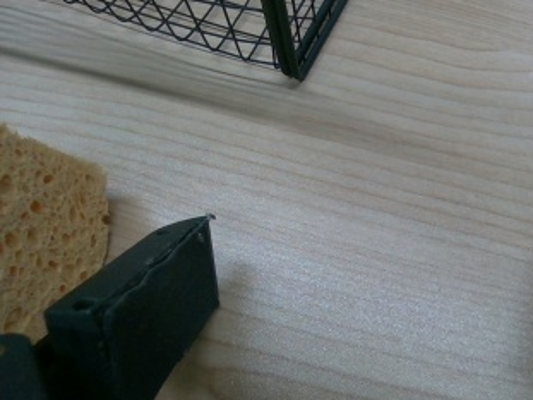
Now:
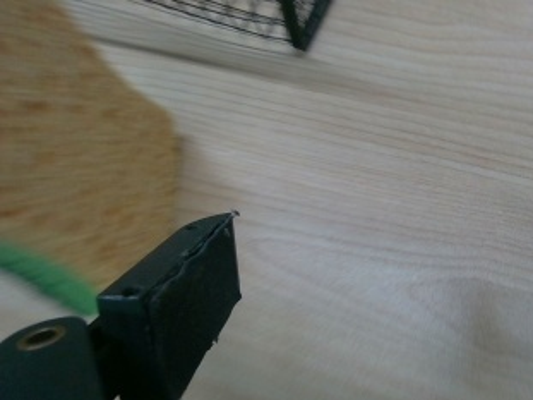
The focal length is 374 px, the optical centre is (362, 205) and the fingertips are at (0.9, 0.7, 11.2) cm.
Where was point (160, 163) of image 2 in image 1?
[77, 243]
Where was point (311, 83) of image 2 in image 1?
[307, 124]
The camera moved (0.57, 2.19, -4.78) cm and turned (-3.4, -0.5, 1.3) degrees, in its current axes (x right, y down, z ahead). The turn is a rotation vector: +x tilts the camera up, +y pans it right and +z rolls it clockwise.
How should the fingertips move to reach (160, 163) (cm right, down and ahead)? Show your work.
In image 1: (77, 243)
Lens distortion: small
Without the rotation = (77, 243) rotated by (3.4, 0.5, -1.3) degrees = (84, 227)
Disparity in x = 84 - 160 = -76 px
Pixels from centre = 84 - 362 = -278 px
Depth = (focal length · move right - pixels from centre · move ahead) / disparity = (374 · 0.57 - (-278) · (-4.78)) / (-76) = (213.18 - 1328.84) / (-76) = -1115.66 / (-76) = 14.7 cm
Right of the camera = (x - centre x) · depth / focal length = (160 - 362) · 14.7 / 374 = -7.9 cm
Down from the camera = (y - centre y) · depth / focal length = (163 - 205) · 14.7 / 374 = -1.7 cm
Offset = (right, down, depth) - fingertips = (-7.9, -1.7, 14.7) - (0.9, 0.7, 11.2) = (-8.8, -2.4, 3.5) cm
Between the fingers? no
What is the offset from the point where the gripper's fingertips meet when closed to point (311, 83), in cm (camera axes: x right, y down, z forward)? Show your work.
In image 1: (307, 124)
Lens distortion: small
Without the rotation = (307, 124) rotated by (3.4, 0.5, -1.3) degrees = (307, 102)
Disparity in y = 102 - 83 = 19 px
Pixels from centre = 102 - 205 = -103 px
Depth = (focal length · move down - pixels from centre · move ahead) / disparity = (374 · 2.19 - (-103) · (-4.78)) / 19 = (819.06 - 492.34) / 19 = 326.72 / 19 = 17.2 cm
Right of the camera = (x - centre x) · depth / focal length = (311 - 362) · 17.2 / 374 = -2.3 cm
Down from the camera = (y - centre y) · depth / focal length = (83 - 205) · 17.2 / 374 = -5.6 cm
Offset = (right, down, depth) - fingertips = (-2.3, -5.6, 17.2) - (0.9, 0.7, 11.2) = (-3.2, -6.3, 6.0) cm
Between the fingers? no
